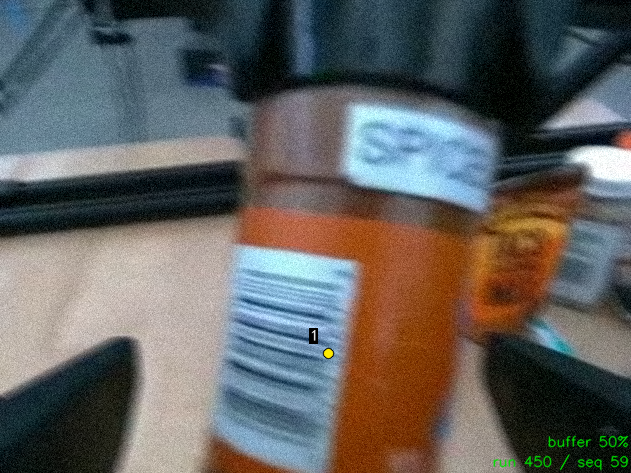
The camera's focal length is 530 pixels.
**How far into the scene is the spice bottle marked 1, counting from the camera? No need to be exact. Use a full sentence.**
The range from the camera to the spice bottle marked 1 is 8 centimetres.

